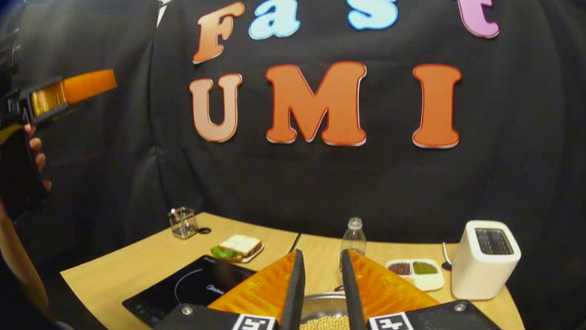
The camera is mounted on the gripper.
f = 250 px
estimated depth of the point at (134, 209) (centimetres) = 94.6
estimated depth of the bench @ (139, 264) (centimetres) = 57.2
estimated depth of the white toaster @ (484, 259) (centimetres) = 35.0
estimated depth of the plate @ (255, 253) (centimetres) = 70.2
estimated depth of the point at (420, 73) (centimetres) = 57.4
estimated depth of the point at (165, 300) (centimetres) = 39.1
